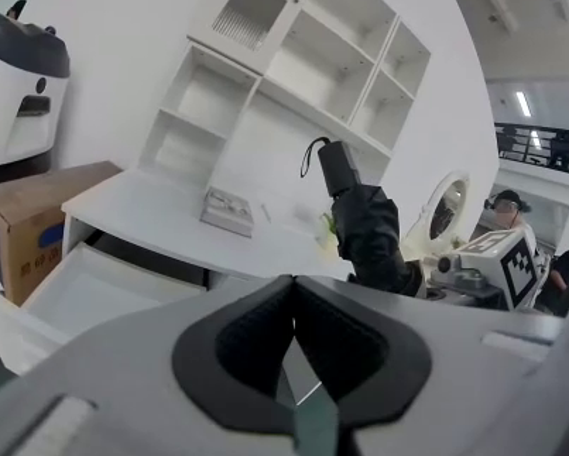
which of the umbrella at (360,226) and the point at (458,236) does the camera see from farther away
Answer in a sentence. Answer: Of the umbrella at (360,226) and the point at (458,236), the one sitting further away is the point at (458,236).
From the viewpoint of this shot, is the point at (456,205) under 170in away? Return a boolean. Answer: True
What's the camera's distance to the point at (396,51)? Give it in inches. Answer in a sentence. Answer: Looking through the camera, the point at (396,51) is about 33.9in away.
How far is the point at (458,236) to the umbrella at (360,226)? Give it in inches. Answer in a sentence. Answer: As the crow flies, the point at (458,236) to the umbrella at (360,226) is 96.9in.
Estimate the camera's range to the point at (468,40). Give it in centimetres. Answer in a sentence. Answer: From the lens, the point at (468,40) is about 99.7cm away.
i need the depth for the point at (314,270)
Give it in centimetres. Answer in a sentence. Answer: Along the camera's viewing axis, the point at (314,270) is 72.8cm out.
